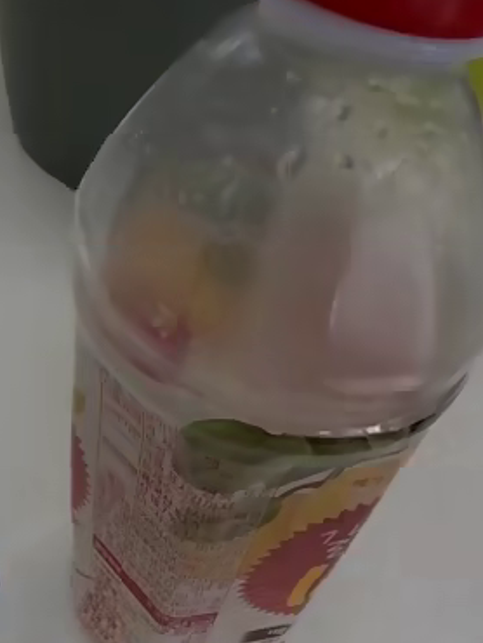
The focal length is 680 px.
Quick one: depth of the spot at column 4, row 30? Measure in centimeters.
It's 31.2 cm away.
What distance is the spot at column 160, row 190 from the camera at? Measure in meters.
Depth: 0.089 m.
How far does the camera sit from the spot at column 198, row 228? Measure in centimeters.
Roughly 8.5 cm from the viewpoint.
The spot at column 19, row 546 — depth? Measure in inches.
About 8.4 in.
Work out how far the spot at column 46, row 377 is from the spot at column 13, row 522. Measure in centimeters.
roughly 6.0 cm
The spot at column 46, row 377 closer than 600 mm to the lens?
yes
